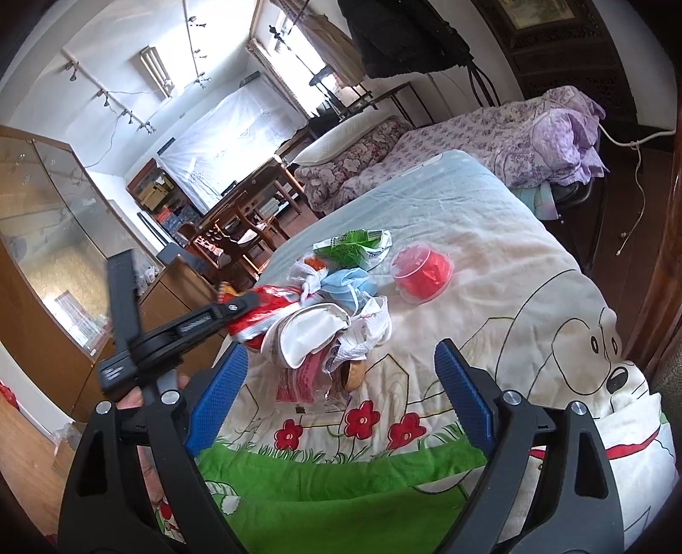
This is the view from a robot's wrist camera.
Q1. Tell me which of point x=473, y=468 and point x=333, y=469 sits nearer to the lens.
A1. Point x=473, y=468

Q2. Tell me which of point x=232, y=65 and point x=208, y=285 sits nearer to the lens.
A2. Point x=208, y=285

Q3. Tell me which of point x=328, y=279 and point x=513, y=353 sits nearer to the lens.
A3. Point x=513, y=353

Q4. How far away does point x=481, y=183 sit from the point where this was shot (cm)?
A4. 28.5 centimetres

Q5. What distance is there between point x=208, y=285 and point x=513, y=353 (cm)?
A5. 187.2 centimetres

